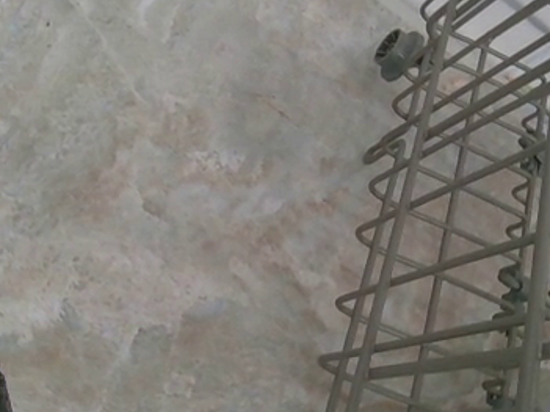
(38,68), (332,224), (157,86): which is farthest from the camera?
(332,224)

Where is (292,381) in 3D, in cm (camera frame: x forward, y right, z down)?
(31.0, 0.9, 8.8)

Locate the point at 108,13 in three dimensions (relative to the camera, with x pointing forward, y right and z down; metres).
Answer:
(0.327, -0.088, -0.103)

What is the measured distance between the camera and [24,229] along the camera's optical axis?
27.1cm

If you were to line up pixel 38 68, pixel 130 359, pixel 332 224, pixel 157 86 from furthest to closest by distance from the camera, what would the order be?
pixel 332 224, pixel 157 86, pixel 38 68, pixel 130 359

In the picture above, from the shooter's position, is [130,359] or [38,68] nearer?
[130,359]

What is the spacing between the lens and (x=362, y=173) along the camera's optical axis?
0.377 meters

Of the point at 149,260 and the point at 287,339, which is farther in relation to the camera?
the point at 287,339

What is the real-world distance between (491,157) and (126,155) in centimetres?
25.0

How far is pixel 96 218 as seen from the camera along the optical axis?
288 mm

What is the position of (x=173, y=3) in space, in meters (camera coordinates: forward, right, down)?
(0.349, -0.058, -0.115)

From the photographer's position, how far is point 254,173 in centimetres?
33.9

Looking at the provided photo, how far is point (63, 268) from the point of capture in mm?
274

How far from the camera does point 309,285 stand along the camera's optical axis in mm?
333

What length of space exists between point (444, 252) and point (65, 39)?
25.1cm

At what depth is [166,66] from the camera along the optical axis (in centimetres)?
33.4

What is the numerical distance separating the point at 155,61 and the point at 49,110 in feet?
0.215

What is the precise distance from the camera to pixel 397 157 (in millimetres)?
383

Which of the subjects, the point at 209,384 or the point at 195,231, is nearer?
the point at 209,384

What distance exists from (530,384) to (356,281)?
0.187 m

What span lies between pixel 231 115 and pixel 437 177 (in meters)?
0.147

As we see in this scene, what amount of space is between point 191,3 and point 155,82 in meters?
0.061

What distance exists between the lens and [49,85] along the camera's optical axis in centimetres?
29.8
